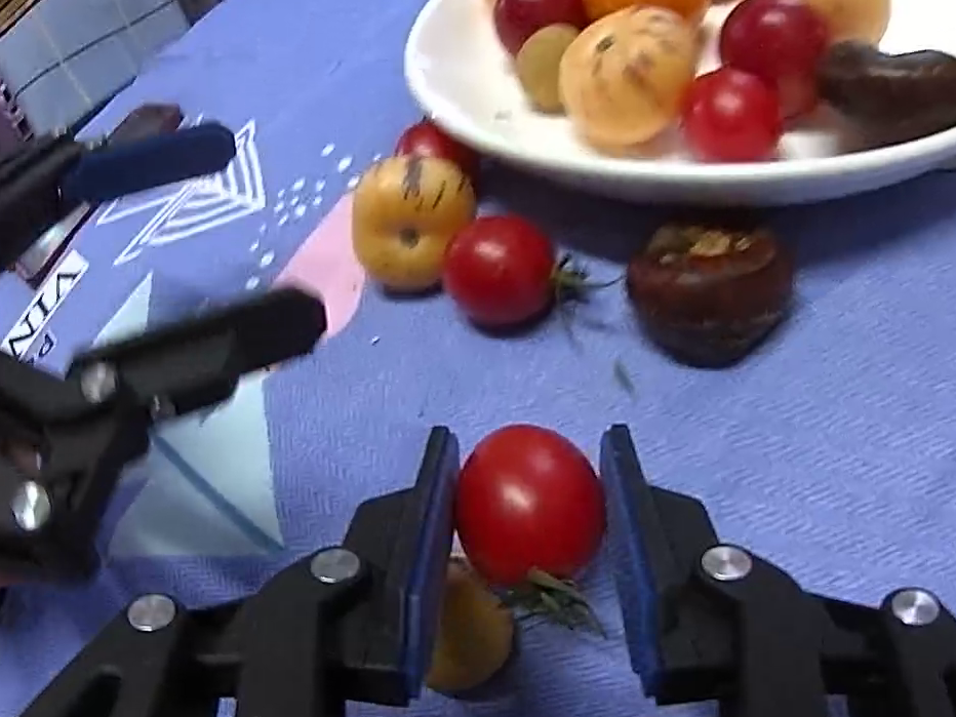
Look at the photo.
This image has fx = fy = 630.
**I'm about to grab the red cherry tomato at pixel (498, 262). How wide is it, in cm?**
3.0 centimeters.

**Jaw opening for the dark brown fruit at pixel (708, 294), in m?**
0.039 meters.

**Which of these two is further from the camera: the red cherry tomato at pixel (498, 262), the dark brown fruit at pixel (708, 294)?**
The red cherry tomato.

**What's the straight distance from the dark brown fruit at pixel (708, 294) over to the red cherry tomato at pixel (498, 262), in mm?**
55 millimeters.

